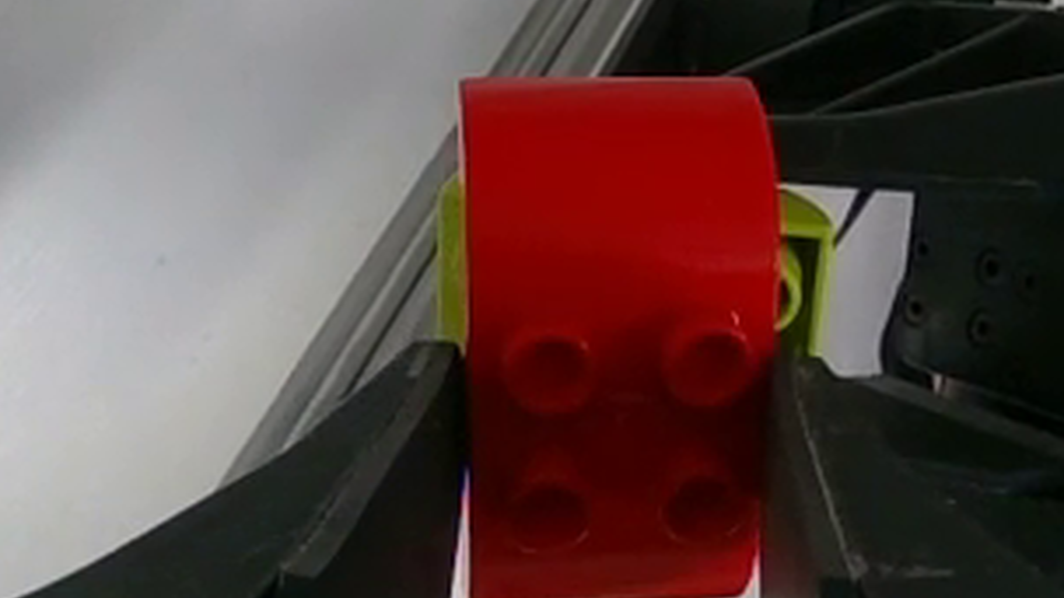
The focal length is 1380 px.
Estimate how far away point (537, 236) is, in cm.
13.7
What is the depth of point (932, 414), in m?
0.193
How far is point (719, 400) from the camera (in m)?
0.140
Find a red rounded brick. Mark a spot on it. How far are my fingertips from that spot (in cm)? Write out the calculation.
Where the fingertips would meet: pixel (591, 383), depth ≈ 14.9 cm
Red rounded brick: pixel (614, 340), depth ≈ 13.9 cm
Ahead = object depth − fingertip depth = 13.9 − 14.9 = -1.0 cm
Right of the fingertips ≈ 0.3 cm
Down from the fingertips ≈ -0.5 cm
Total distance = √(ahead² + right² + down²) = √((-1.0)² + 0.3² + (-0.5)²) = 1.2 cm
